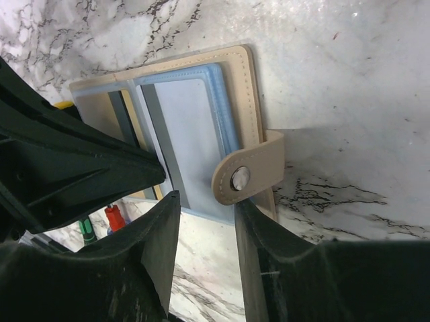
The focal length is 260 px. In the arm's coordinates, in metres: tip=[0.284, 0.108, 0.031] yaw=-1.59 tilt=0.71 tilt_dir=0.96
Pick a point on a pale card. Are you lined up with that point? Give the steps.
Pale card: pixel (195, 127)
Going straight down, the gripper lands at: (215, 190)
Gap right in the picture ~ -0.013 m
Gap up in the picture ~ 0.037 m
Picture right, in the arm's axes = (cos(yaw), sin(yaw)) = (cos(-1.59), sin(-1.59)) = (-0.019, -1.000)
Picture up, in the arm's axes = (-sin(yaw), cos(yaw)) = (1.000, -0.019)
Move = gap right * picture right + gap up * picture up = -0.013 * (-0.019, -1.000) + 0.037 * (1.000, -0.019) = (0.037, 0.012) m
Target = tip + move = (0.284, 0.108) + (0.037, 0.012) = (0.321, 0.120) m
Length of the move = sqrt(0.037**2 + 0.012**2) = 0.039 m
Lined up (within 0.02 m)? 0.039 >= 0.02, so no
